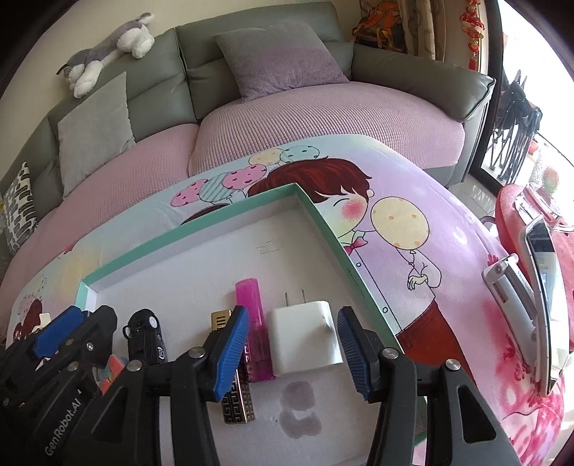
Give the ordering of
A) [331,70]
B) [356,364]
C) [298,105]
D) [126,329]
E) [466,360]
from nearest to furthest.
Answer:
[356,364] < [466,360] < [126,329] < [298,105] < [331,70]

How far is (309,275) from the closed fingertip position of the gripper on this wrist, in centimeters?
5.4

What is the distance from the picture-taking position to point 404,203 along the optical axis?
8.06 inches

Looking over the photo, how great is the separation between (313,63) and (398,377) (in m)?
0.878

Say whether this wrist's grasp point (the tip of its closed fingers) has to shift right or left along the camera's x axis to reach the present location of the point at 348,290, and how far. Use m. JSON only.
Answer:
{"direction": "right", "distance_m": 0.042}

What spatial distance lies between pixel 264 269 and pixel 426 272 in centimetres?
13.7

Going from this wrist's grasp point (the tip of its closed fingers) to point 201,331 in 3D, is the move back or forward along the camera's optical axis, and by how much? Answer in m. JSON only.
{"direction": "forward", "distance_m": 0.032}

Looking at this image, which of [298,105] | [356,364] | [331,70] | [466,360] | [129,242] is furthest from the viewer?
[331,70]

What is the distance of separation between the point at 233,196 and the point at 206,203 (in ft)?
0.122

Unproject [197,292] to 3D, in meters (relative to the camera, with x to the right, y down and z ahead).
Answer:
(-0.083, 0.035, 0.183)

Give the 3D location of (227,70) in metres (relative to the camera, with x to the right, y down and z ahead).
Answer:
(-0.239, -0.695, 0.598)

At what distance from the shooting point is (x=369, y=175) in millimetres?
239

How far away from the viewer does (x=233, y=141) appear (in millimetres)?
397

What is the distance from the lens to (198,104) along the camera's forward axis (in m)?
0.675

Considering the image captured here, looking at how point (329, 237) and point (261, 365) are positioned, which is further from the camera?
point (329, 237)

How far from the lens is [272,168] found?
28.2 cm

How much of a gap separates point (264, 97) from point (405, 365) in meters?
0.759

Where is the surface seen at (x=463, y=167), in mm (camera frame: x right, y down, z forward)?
(663, -329, 610)

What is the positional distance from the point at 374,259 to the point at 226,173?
242 millimetres

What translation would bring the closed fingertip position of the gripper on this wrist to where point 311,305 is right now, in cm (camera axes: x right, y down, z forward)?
(1.2, -0.4, 0.6)

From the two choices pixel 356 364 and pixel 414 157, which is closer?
pixel 356 364

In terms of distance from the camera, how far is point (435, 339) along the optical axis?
126 millimetres

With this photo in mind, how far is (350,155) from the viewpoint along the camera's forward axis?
278mm

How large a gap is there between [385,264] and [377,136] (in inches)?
14.47

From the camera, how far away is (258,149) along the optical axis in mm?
379

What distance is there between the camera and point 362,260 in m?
0.174

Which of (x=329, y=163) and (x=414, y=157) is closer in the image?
(x=329, y=163)
